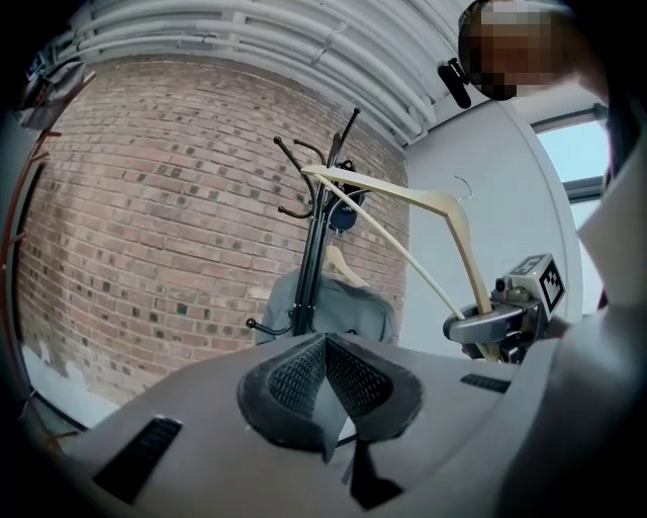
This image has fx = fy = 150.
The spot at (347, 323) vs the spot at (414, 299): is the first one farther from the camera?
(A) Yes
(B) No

B

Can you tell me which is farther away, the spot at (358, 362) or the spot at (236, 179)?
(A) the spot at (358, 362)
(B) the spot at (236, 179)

B

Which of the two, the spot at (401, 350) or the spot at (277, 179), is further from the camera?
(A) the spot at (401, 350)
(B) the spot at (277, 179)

B

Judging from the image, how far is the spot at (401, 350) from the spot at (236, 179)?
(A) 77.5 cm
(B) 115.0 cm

A

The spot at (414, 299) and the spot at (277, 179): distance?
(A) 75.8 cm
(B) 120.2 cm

B

